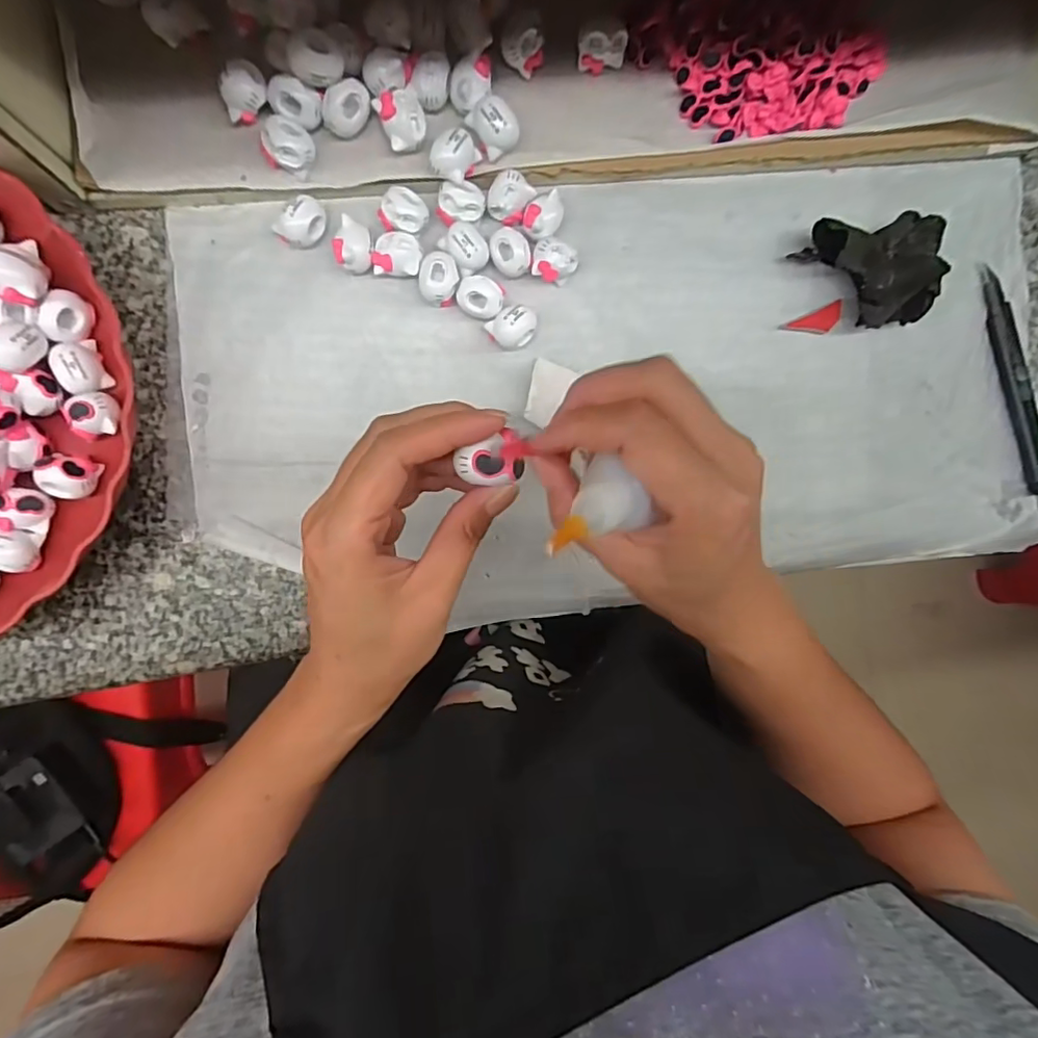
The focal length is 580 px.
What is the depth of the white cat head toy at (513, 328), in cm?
31.9
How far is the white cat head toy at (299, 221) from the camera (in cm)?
30.3
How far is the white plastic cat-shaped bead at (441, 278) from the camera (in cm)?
31.3
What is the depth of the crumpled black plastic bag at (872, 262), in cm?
33.5
